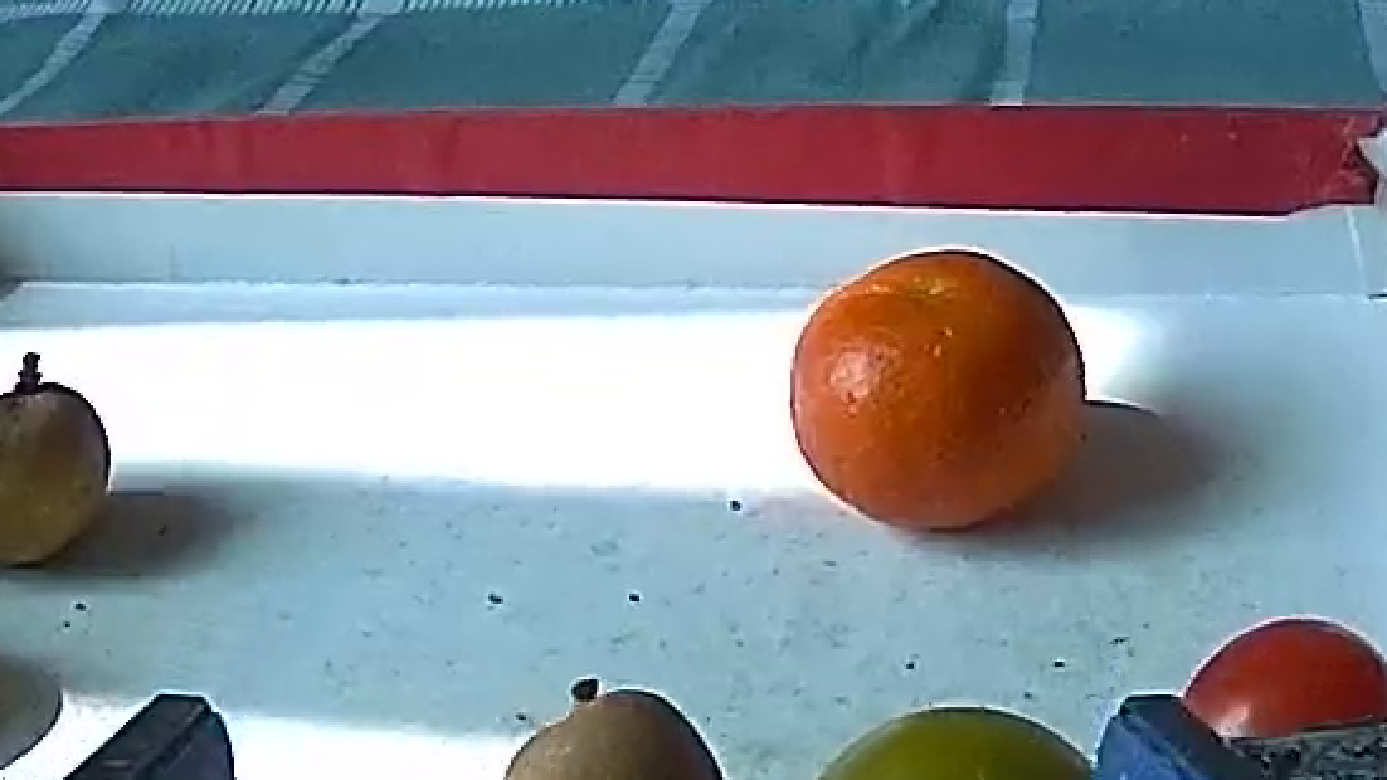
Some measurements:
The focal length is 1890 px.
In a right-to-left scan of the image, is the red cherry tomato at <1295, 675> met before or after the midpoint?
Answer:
before
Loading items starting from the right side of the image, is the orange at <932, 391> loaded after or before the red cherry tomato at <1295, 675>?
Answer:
after
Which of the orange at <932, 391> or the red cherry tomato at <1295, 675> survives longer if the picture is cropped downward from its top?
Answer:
the red cherry tomato
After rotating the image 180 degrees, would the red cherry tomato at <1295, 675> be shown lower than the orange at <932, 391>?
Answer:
no
